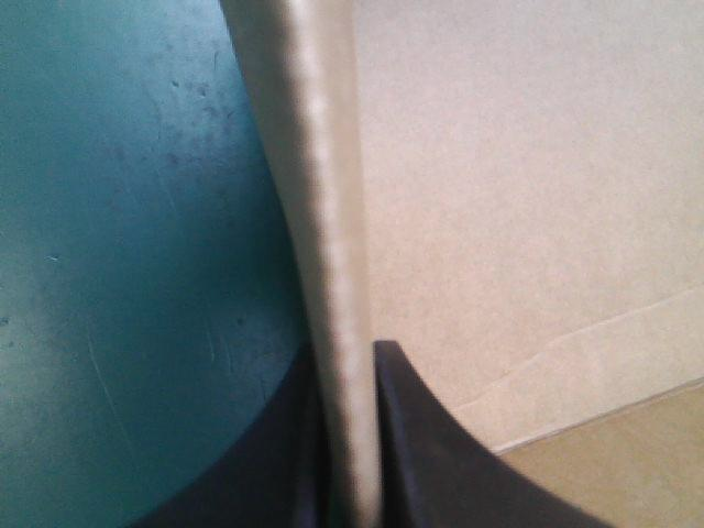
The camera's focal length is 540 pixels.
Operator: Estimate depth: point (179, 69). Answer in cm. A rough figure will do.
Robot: Estimated at 20 cm.
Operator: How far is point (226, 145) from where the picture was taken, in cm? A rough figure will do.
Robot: I'd estimate 21 cm.
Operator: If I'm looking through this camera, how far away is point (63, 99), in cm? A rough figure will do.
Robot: The camera is 20 cm from point (63, 99).
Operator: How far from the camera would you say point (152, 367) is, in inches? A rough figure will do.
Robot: Roughly 8 in.
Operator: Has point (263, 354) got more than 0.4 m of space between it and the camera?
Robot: no
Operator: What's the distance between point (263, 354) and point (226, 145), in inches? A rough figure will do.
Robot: Somewhere around 3 in.
